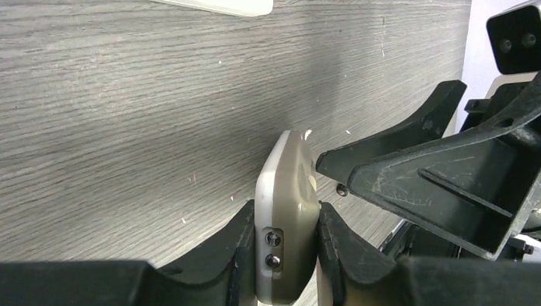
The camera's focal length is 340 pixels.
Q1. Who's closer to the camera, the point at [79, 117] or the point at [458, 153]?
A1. point at [79, 117]

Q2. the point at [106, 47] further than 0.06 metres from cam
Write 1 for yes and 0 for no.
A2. 1

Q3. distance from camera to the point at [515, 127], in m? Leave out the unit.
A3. 0.149

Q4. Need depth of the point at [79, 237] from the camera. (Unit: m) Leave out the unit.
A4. 0.140

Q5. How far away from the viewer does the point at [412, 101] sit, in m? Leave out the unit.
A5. 0.426

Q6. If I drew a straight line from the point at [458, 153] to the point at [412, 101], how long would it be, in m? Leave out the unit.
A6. 0.291

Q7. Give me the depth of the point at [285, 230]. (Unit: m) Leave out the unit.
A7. 0.108

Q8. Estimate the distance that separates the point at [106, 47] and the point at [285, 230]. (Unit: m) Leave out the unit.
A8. 0.101

